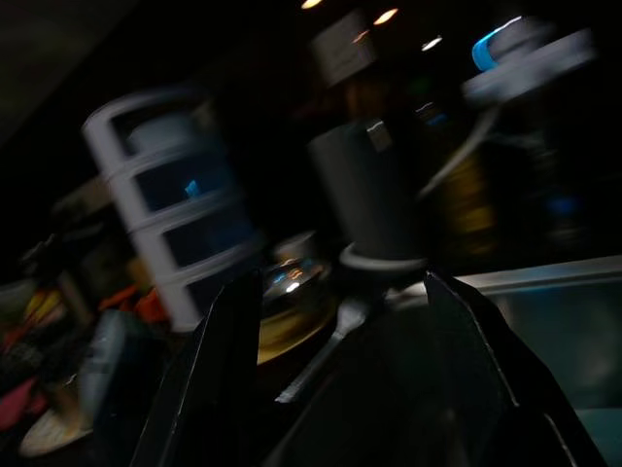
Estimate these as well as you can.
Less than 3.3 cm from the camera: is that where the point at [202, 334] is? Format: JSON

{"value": false}

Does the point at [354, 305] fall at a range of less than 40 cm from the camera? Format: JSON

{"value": false}

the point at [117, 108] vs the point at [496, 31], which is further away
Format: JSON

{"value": "point at [117, 108]"}

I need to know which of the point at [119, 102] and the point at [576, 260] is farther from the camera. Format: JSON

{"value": "point at [119, 102]"}

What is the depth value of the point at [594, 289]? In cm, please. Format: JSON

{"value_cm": 43.9}

